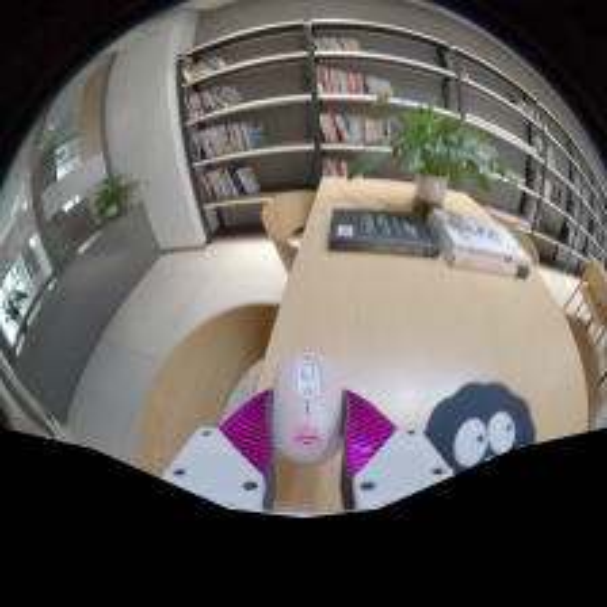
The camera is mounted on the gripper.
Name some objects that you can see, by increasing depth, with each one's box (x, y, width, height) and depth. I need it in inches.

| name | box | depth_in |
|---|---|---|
| wooden chair | [138, 304, 141, 173] | 14.7 |
| green potted plant | [347, 103, 173, 116] | 16.2 |
| white book | [428, 217, 100, 62] | 16.6 |
| white book | [431, 209, 100, 57] | 17.4 |
| black book | [328, 209, 111, 48] | 19.4 |
| wooden chair | [263, 190, 54, 84] | 34.0 |
| white book | [238, 165, 22, 27] | 71.1 |

